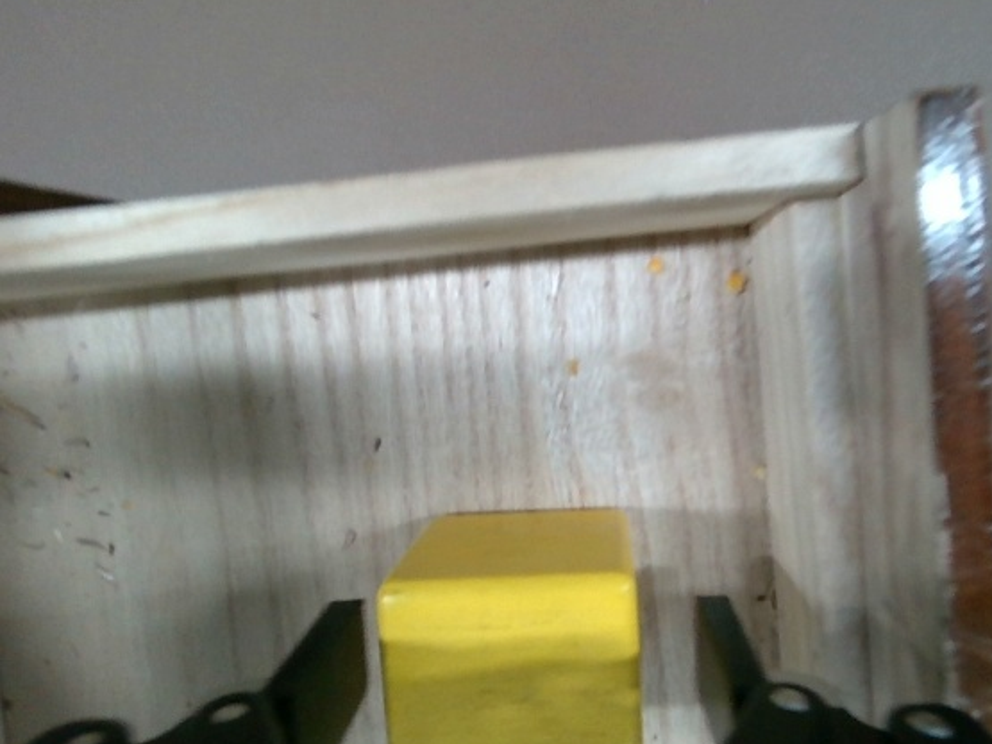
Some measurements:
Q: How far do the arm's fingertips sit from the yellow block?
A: Distance is 0.039 metres.
